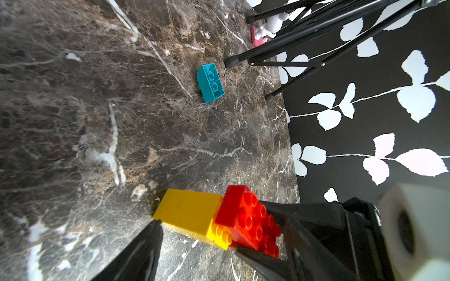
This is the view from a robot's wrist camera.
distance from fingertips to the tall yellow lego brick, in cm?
5.5 cm
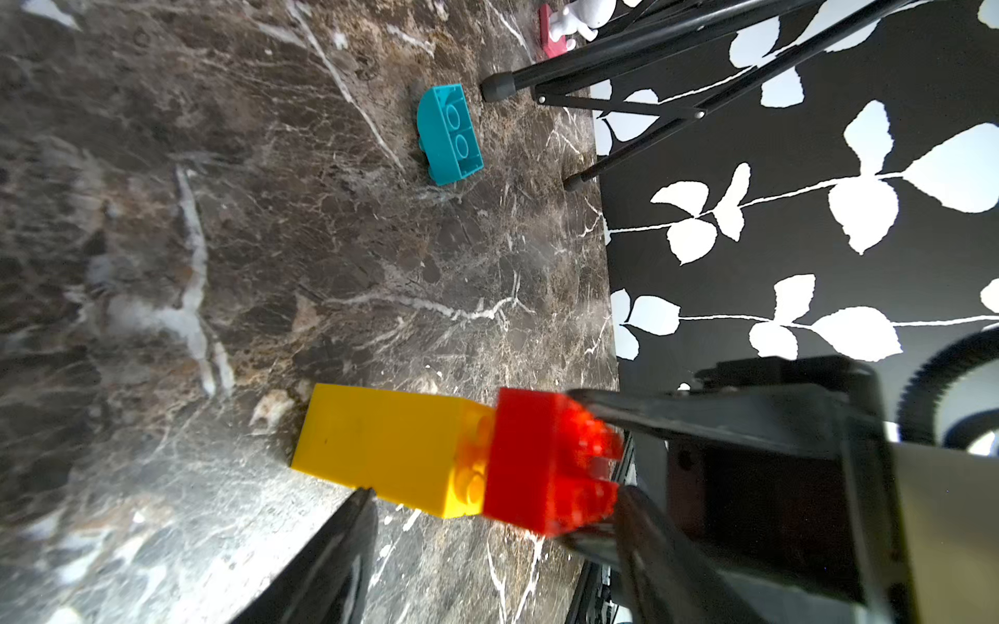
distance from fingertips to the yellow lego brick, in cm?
3.6 cm
